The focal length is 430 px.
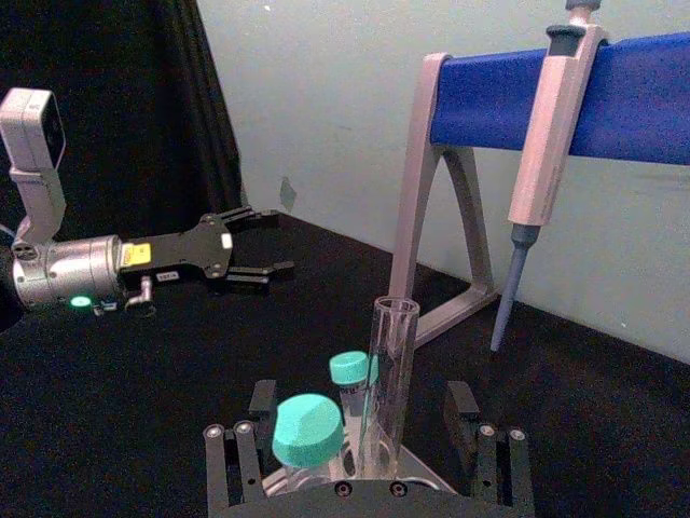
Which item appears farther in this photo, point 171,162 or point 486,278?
point 171,162

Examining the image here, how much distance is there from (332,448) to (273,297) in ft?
1.26

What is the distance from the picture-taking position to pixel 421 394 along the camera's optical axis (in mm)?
379

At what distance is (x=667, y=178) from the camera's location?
13.55 inches

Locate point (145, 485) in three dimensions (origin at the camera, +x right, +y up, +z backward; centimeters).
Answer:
(-14.7, -16.8, -31.3)

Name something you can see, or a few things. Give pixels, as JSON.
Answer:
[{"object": "tube", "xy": [390, 367]}]

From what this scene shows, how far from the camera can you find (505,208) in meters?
0.48

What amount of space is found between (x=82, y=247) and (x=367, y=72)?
416 millimetres

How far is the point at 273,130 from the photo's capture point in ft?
2.71

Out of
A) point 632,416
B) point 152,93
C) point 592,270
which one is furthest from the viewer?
point 152,93

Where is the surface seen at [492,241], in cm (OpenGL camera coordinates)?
(17.8, 2.2, -50.4)

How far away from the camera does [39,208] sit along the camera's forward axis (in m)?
0.31

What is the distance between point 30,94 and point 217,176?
722 mm

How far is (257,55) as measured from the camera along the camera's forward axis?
77.5 centimetres

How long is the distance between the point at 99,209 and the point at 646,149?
0.95 metres

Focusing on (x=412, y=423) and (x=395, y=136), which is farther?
(x=395, y=136)

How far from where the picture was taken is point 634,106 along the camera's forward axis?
0.797ft

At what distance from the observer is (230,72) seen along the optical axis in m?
0.88
